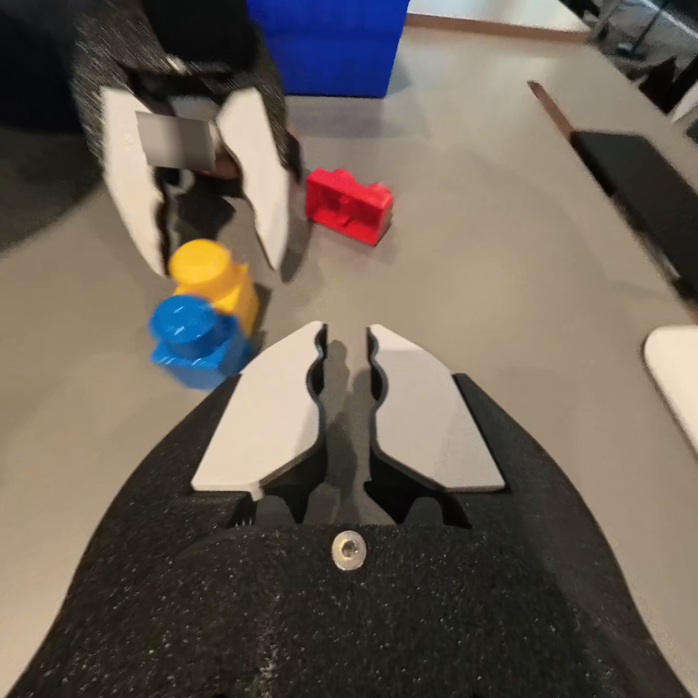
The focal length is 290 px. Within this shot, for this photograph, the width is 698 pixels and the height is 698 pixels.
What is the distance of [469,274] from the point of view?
229 millimetres

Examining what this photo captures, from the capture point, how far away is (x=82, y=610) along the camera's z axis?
0.045 meters

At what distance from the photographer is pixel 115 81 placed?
0.148 m

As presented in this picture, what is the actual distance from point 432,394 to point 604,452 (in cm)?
16.2

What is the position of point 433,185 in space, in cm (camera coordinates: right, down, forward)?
(8.0, -15.4, 27.7)

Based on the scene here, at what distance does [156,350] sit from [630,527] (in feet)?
0.845

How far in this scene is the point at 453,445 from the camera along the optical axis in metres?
0.071

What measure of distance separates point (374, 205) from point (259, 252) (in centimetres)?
9.1

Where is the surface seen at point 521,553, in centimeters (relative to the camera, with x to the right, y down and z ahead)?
(3.0, 3.6, 5.1)

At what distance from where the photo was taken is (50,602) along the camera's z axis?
4.80 inches

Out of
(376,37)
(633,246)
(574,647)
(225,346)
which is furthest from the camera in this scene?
(376,37)

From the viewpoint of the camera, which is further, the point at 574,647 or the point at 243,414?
the point at 243,414

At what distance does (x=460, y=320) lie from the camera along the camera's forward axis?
209 mm

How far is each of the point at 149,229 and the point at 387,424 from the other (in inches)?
6.69

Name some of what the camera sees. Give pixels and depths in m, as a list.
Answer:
- blue box (328, 45): 0.290 m

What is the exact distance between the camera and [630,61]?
8.058 feet

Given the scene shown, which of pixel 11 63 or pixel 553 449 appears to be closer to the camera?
pixel 553 449

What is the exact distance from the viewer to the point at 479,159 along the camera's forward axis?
0.304 meters
